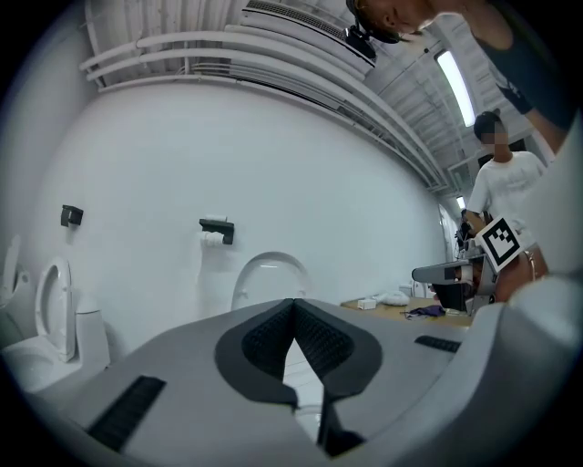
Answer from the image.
Input: Please tell me the depth of the spot at pixel (390, 239) as seen from the camera.
Output: approx. 125.5 cm
Input: Need depth of the spot at pixel (302, 257) from the camera.
Output: approx. 84.1 cm
Input: Please report the distance between the lens and the spot at pixel (332, 132).
Output: approx. 123.4 cm
Input: Let me know the depth of the spot at pixel (221, 273).
Output: approx. 65.1 cm
